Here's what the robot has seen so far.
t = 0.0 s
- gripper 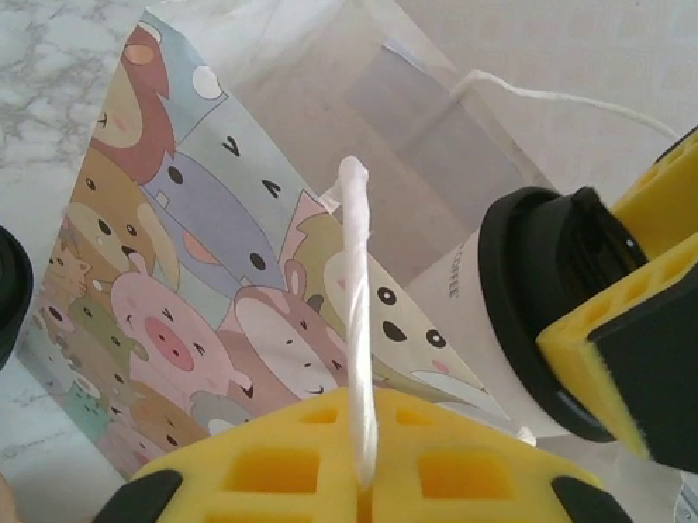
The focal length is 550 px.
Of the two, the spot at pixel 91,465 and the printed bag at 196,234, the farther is the spot at pixel 91,465.
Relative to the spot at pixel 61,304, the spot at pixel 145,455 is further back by 0.041m.
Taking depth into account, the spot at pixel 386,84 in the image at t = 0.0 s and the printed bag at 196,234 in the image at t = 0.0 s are 0.110m apart.
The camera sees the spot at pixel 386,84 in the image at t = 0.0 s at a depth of 0.234m.
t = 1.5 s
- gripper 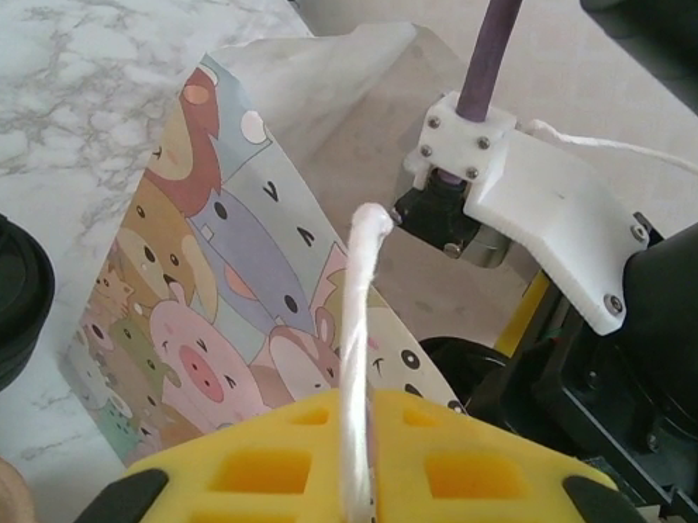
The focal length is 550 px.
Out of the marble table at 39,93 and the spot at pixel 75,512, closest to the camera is the spot at pixel 75,512.
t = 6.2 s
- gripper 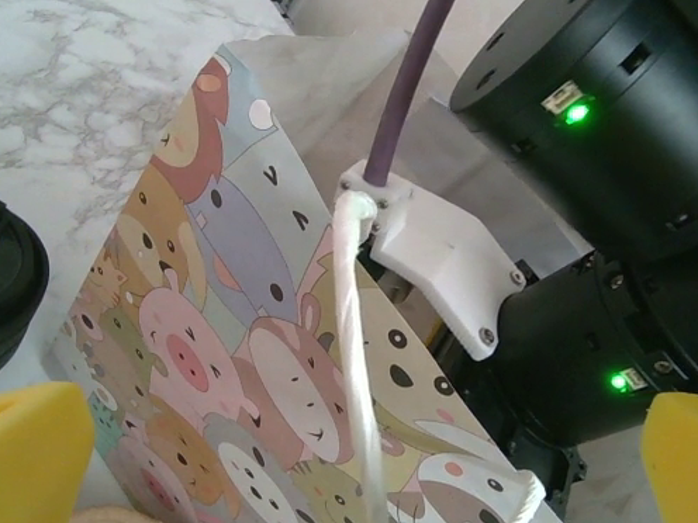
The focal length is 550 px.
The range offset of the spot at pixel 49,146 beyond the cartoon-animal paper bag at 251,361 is 0.211m.
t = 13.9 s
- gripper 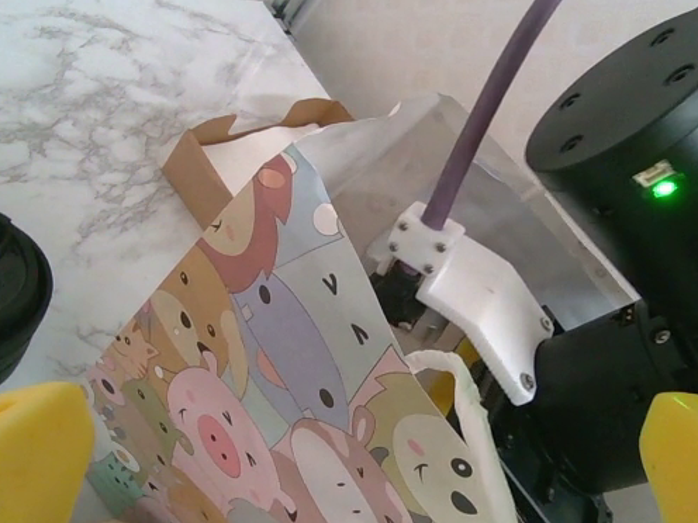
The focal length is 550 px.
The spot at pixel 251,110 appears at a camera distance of 0.587m.
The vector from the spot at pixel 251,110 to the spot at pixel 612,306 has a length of 0.453m.
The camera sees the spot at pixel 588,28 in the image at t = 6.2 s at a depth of 0.104m.
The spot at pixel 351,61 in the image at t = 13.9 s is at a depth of 0.752m.
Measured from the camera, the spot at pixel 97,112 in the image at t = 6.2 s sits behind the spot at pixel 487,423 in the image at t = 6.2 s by 0.277m.
